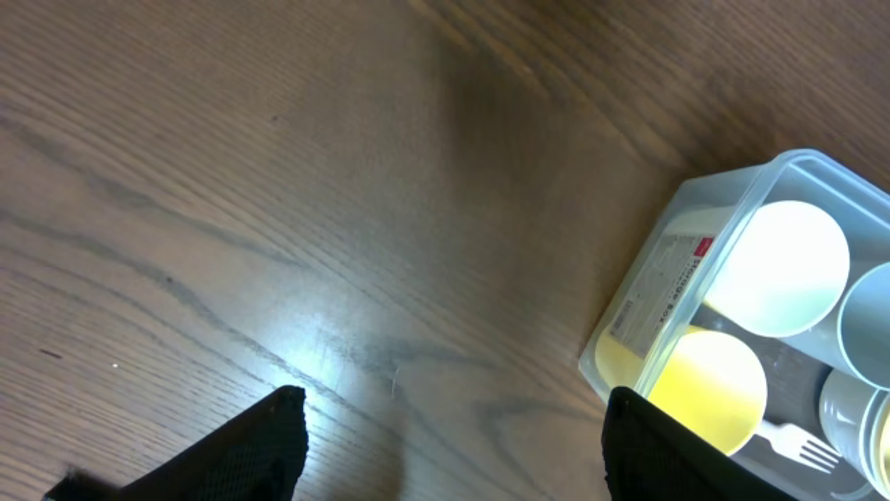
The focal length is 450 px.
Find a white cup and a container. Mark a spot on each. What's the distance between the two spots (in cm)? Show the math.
White cup: pixel (780, 280), depth ≈ 24.6 cm
Container: pixel (654, 308), depth ≈ 26.3 cm
Gap in the image plane ≈ 6.5 cm
Depth gap = 26.3 - 24.6 = 1.7 cm
Straight-line distance = √(gap in the image plane² + depth gap²) = √(6.5² + 1.7²) = 6.7 cm
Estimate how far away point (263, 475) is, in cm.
7.7
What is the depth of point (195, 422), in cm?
30.9
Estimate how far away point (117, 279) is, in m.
0.29
